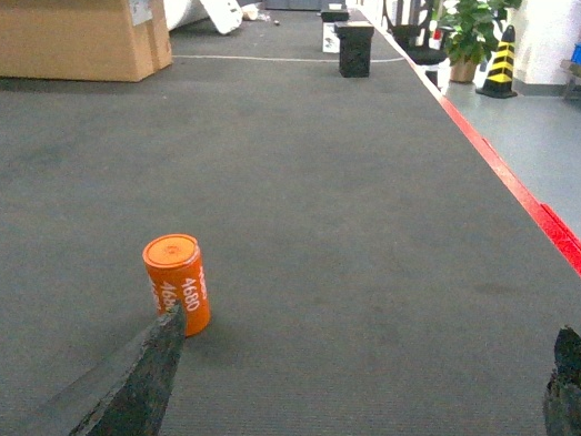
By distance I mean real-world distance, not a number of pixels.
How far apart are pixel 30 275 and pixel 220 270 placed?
0.194 m

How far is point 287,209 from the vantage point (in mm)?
597

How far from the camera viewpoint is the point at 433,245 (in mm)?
520

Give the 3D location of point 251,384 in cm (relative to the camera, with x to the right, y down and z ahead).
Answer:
(-3.0, 13.2, 35.2)

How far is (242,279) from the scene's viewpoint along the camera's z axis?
466 millimetres

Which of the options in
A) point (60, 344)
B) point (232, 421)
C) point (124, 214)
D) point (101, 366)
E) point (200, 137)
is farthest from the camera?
point (200, 137)

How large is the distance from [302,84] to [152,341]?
1.170 meters

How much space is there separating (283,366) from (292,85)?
93.9 cm

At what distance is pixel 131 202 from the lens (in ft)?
2.020

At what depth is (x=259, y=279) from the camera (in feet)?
1.528

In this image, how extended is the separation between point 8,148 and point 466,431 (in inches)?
32.49

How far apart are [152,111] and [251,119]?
0.222 metres

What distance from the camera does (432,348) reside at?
0.380m

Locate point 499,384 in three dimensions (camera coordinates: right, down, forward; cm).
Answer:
(16.8, 13.4, 34.8)

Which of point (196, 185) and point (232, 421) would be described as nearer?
point (232, 421)

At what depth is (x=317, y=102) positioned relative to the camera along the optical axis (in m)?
1.045

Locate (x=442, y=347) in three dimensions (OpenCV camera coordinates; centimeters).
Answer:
(13.3, 11.3, 38.1)

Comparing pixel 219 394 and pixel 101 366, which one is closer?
pixel 101 366

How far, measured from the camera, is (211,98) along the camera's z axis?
42.31 inches

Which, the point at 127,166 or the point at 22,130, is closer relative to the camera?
the point at 127,166

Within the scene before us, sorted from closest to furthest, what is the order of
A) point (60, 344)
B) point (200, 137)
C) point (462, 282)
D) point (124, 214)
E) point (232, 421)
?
point (232, 421) < point (60, 344) < point (462, 282) < point (124, 214) < point (200, 137)

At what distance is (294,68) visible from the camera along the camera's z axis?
1381 mm

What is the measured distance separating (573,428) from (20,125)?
40.24 inches
